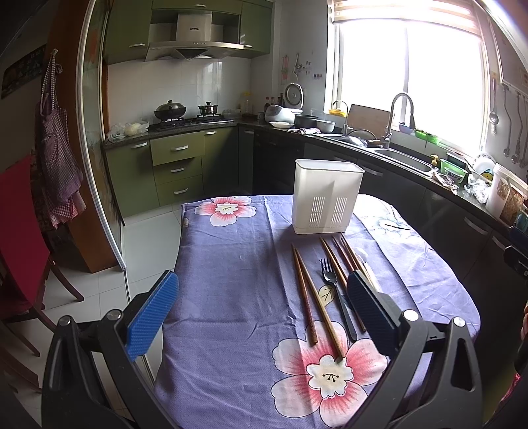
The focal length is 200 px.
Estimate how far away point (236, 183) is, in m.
2.17
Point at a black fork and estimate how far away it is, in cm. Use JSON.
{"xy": [335, 290], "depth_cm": 31.8}
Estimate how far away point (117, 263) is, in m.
1.16
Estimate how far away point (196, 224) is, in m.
0.48
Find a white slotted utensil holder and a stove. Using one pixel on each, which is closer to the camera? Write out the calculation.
White slotted utensil holder: at (325, 197), depth ≈ 40.7 cm
Stove: at (185, 122), depth ≈ 170.4 cm
Comparison: 40.7 < 170.4
Closer to the camera: white slotted utensil holder
